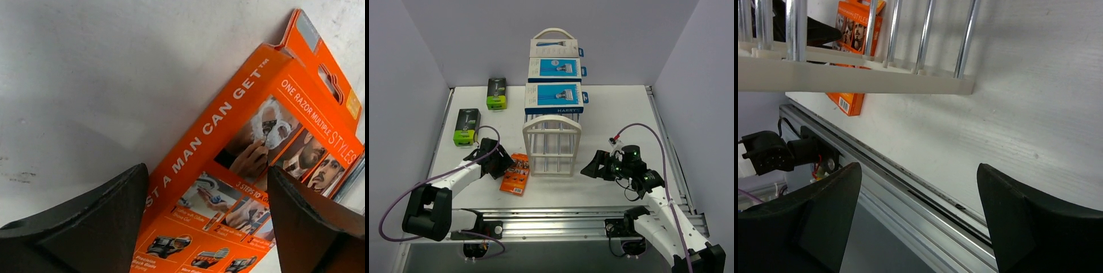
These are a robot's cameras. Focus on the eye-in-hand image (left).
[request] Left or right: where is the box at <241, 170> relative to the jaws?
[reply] right
